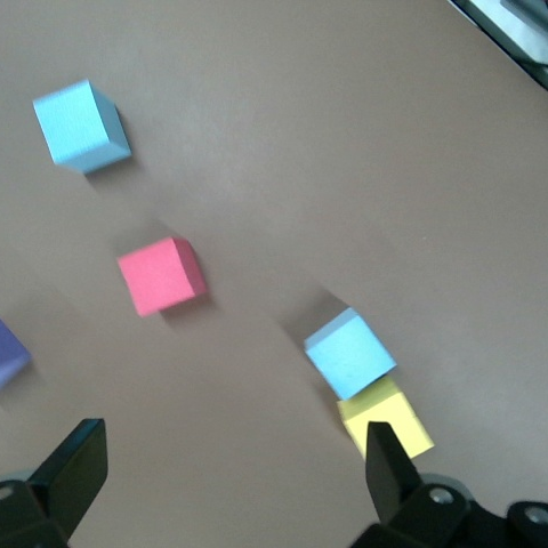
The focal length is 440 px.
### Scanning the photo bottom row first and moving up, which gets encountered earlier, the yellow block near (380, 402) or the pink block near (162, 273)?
The yellow block

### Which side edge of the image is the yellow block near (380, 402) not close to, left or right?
Left

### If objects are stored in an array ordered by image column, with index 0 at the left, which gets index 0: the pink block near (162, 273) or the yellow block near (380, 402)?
The pink block

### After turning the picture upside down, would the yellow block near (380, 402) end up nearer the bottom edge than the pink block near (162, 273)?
No

